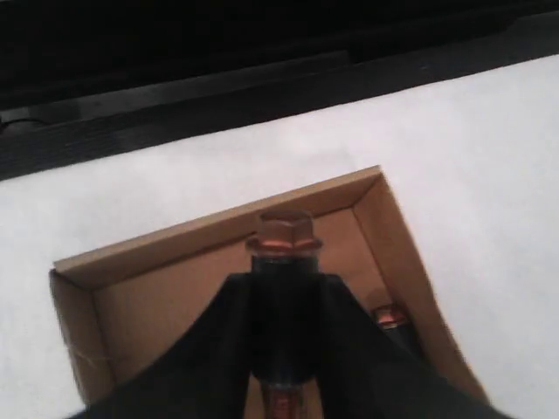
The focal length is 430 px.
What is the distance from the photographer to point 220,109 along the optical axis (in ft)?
0.938

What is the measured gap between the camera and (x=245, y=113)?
289 mm

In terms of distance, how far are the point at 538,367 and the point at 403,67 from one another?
0.783ft

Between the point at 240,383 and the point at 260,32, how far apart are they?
266 millimetres

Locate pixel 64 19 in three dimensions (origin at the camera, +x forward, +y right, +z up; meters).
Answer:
(0.258, -0.128, 0.101)

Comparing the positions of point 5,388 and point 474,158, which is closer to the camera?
point 5,388

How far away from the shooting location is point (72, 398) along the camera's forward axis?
0.224 meters

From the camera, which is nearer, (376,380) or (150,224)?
(376,380)

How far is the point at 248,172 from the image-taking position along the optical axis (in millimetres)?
293

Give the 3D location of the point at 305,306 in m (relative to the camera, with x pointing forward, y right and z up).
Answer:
(0.107, 0.006, -0.029)

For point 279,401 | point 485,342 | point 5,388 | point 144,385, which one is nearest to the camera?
point 144,385

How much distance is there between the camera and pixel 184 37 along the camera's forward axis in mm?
286

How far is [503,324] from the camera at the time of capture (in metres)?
0.318

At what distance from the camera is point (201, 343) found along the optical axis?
0.081m

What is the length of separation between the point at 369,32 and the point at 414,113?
0.241 ft

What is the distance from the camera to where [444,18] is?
1.186ft

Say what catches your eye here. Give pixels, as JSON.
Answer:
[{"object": "cardboard box", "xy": [218, 230]}]

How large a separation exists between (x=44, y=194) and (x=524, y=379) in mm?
340
